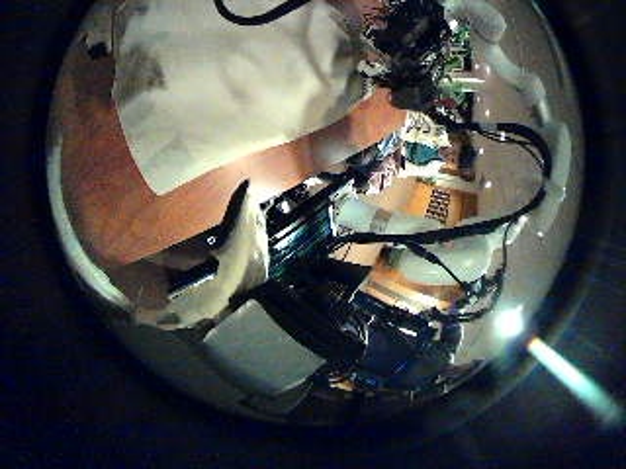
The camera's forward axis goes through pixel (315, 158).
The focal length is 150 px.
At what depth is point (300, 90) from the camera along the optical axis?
0.637 ft

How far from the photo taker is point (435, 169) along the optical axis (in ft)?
3.162

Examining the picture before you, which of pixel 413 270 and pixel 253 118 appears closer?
pixel 253 118

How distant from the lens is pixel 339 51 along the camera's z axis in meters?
0.221

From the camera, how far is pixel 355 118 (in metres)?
0.355

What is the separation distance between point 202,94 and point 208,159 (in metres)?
0.067

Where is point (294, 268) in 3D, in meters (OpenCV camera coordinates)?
(-0.060, 0.316, 0.358)

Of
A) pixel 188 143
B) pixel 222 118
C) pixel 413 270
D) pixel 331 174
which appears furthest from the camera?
pixel 331 174

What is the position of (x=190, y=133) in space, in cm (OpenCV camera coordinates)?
(-11.8, -2.3, 11.2)

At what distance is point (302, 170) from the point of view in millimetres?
263

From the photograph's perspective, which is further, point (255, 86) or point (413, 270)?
point (413, 270)

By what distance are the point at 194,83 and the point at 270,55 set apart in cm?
9.2

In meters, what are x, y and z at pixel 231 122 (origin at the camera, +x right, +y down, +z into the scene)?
(-0.092, -0.040, 0.147)

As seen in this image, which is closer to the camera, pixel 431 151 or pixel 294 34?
pixel 294 34

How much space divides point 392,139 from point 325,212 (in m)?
0.669

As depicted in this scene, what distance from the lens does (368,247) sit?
2.816 m

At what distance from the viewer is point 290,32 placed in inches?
6.23

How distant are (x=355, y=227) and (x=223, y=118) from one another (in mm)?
407

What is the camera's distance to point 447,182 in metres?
3.968

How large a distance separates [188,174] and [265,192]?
0.118 m

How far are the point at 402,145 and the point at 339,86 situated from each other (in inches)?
32.69

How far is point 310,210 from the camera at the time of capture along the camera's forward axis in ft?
1.221

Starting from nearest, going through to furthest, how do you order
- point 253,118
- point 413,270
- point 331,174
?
point 253,118 → point 413,270 → point 331,174
